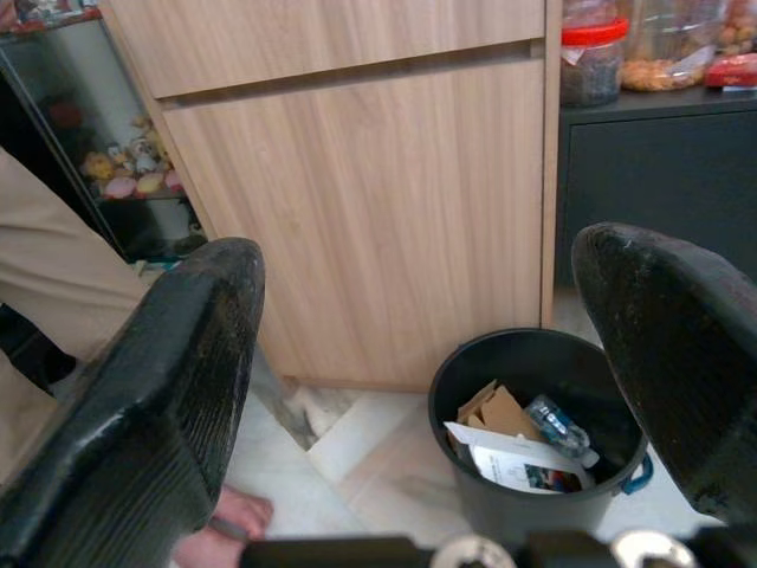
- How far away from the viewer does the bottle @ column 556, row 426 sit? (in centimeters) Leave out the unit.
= 77.6
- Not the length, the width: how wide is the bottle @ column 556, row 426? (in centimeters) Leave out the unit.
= 5.1
